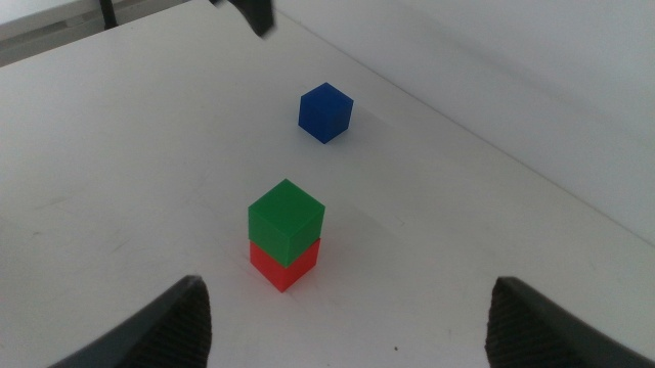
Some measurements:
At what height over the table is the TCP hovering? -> ~0.339m
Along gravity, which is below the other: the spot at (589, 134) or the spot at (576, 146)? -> the spot at (576, 146)
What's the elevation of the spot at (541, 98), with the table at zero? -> ~0.096m
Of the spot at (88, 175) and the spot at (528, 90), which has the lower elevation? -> the spot at (88, 175)
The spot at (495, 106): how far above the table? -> ~0.050m
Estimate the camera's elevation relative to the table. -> ~0.449m
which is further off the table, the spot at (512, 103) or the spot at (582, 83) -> the spot at (582, 83)
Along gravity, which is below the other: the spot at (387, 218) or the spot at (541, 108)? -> the spot at (387, 218)
